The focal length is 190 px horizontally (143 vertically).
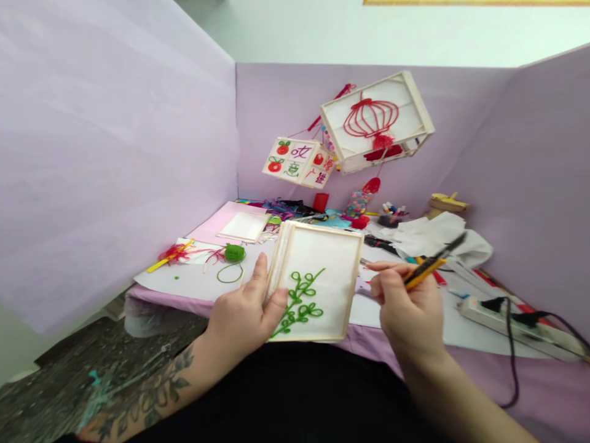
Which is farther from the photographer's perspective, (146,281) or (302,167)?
(302,167)

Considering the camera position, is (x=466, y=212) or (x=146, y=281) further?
(x=466, y=212)

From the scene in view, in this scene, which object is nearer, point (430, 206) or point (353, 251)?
point (353, 251)

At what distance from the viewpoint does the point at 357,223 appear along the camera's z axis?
71.6cm

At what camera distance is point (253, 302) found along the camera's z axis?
0.208 m

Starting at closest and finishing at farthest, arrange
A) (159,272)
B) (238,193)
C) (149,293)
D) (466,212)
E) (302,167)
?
(149,293) < (159,272) < (302,167) < (466,212) < (238,193)

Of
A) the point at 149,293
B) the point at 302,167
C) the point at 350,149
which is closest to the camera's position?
the point at 149,293

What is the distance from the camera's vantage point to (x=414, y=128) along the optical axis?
0.456m

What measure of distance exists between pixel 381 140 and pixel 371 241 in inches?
14.17

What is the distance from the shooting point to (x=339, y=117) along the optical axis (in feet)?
1.626

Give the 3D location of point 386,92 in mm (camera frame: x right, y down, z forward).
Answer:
(206, -395, 471)

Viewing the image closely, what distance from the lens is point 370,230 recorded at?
717mm

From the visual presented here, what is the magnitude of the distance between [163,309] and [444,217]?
2.619ft

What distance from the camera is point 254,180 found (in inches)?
33.44

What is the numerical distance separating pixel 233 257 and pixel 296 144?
453mm

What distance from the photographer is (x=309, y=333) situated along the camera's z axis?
10.13 inches

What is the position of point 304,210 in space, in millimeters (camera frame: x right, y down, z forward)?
(37, -60, 780)

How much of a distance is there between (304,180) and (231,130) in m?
0.377

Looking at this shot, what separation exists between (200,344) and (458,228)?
67.6 centimetres

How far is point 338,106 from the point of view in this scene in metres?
0.494

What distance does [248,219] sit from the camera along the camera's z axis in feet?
2.126

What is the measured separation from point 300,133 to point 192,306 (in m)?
0.718

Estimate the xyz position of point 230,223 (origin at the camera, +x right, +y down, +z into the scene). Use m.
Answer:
(-0.212, 0.009, 0.613)
